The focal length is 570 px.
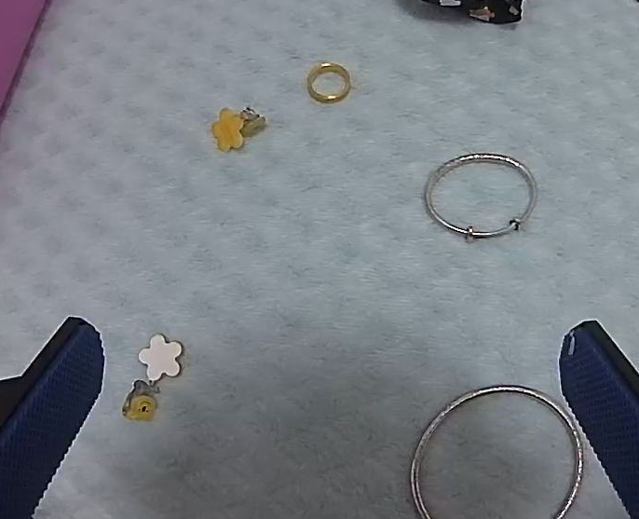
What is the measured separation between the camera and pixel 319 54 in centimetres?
28.4

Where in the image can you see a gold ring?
(329, 82)

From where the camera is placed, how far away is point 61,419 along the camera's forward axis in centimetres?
9.7

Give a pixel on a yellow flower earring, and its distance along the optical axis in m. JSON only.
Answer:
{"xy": [233, 129], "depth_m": 0.265}

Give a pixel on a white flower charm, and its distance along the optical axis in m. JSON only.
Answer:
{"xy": [158, 361], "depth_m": 0.235}

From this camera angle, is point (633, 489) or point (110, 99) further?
point (110, 99)

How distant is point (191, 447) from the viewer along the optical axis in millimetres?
225

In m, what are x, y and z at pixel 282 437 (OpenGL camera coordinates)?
(-0.015, -0.073, -0.224)

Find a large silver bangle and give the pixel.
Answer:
[496,469]

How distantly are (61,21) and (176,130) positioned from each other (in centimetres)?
12.5

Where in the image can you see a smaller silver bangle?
(480, 196)

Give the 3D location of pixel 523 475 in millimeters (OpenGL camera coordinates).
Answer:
(82, -91, -213)

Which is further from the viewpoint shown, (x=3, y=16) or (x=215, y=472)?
(x=3, y=16)

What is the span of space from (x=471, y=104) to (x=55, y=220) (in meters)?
0.215

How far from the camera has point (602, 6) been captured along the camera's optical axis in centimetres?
28.8

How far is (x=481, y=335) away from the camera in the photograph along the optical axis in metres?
0.233

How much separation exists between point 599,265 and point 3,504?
244mm

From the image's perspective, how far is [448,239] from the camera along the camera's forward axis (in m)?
0.248

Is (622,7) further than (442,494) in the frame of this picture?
Yes

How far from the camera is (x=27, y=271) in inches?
9.95

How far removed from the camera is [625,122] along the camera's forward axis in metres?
0.262

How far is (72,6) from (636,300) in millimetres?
358
